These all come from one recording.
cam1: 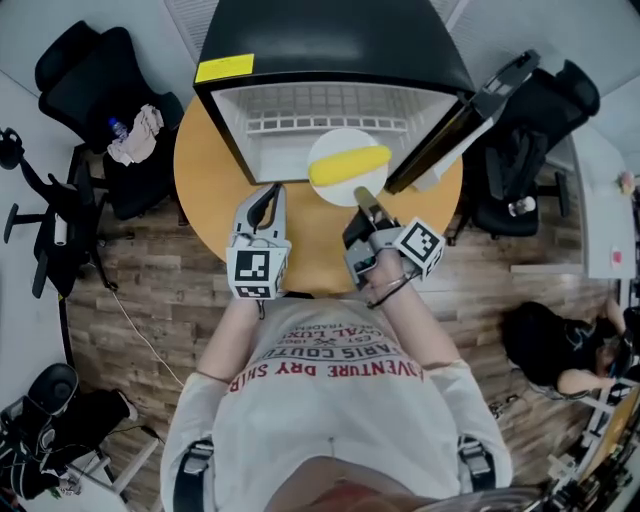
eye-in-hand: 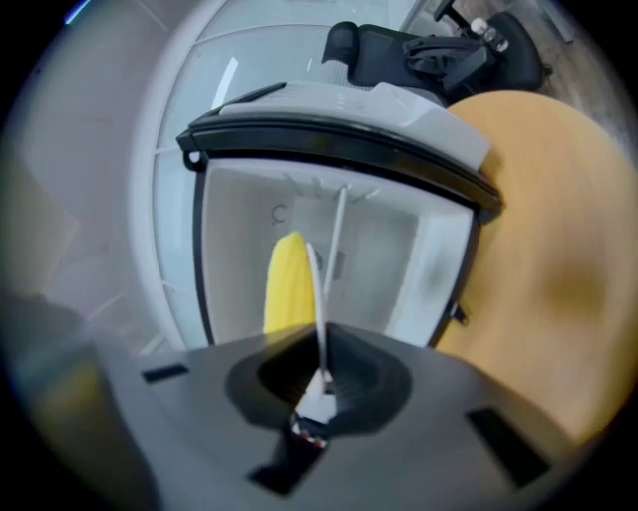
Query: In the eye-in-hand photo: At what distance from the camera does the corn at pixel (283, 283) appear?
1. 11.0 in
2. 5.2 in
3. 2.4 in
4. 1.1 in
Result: 2
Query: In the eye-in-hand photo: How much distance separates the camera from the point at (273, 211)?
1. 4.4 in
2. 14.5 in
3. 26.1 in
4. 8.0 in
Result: 2
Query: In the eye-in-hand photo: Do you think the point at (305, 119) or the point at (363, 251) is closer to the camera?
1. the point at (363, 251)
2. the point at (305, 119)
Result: 2
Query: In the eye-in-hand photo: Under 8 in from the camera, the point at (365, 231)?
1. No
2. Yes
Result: 1
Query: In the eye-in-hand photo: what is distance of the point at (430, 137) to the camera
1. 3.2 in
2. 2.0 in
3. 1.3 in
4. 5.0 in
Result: 4
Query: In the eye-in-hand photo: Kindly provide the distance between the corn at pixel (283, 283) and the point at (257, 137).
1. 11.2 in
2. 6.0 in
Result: 2
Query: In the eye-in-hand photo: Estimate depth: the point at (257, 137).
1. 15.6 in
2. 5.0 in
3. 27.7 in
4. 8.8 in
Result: 2
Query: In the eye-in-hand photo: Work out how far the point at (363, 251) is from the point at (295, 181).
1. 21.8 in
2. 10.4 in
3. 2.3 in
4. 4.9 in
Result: 2
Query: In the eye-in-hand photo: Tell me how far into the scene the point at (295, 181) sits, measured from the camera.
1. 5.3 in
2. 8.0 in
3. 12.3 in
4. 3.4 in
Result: 2
